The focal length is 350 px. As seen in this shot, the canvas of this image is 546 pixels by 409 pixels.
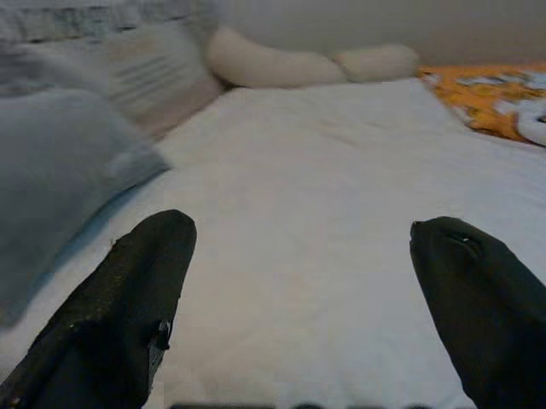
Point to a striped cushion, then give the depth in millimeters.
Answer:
(153, 77), 916 millimeters

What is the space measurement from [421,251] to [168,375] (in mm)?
329

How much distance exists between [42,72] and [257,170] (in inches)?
16.60

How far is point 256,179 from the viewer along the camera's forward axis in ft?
2.064

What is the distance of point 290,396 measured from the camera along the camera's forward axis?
0.315 m

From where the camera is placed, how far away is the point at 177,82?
1.013m

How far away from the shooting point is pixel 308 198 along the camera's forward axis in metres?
0.558

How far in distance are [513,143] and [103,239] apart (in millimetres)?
731

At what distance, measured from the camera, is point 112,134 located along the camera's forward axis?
571mm

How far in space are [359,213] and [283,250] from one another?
133mm

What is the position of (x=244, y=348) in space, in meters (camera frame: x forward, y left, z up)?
(0.346, 0.031, -0.140)

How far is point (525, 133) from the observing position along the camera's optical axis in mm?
634

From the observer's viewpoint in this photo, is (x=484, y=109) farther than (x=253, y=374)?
Yes

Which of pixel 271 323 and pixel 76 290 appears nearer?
pixel 76 290

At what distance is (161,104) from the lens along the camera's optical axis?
0.929 meters

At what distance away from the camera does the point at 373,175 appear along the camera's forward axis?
60.3cm

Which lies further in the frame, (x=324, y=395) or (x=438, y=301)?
(x=324, y=395)

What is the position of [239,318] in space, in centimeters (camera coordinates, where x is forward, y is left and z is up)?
(36.8, 3.8, -11.7)
